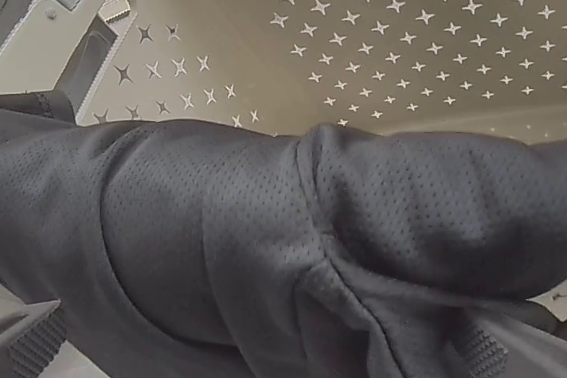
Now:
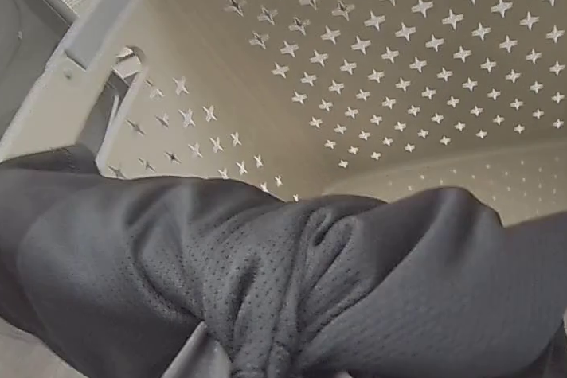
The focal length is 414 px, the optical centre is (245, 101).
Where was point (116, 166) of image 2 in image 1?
[100, 114]
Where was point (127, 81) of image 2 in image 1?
[112, 25]
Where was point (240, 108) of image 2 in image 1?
[235, 59]
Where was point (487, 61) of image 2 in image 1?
[498, 16]
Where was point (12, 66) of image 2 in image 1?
[1, 19]
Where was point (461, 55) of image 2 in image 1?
[471, 8]
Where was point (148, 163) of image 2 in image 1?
[135, 111]
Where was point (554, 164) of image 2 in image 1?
[562, 130]
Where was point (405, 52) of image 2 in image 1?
[412, 2]
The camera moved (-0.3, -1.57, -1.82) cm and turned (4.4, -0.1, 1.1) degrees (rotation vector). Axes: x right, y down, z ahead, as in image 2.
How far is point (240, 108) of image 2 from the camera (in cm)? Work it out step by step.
Same point in image 1: (235, 59)
Lens distortion: small
Corrected for the turn = (235, 59) rotated by (-4.4, 0.1, -1.1) degrees = (235, 91)
Shift in y = 91 - 108 = -17 px
Pixels from centre = 91 - 101 = -10 px
Depth = (focal length · move down - pixels from centre · move ahead) / shift = (414 · (-1.57) - (-10) · (-1.82)) / (-17) = (-649.98 - 18.2) / (-17) = -668.18 / (-17) = 39.3 cm
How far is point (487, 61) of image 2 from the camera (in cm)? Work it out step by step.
Same point in image 1: (498, 16)
Lens distortion: too large to triangulate
Depth by eye ≈ 33.3 cm
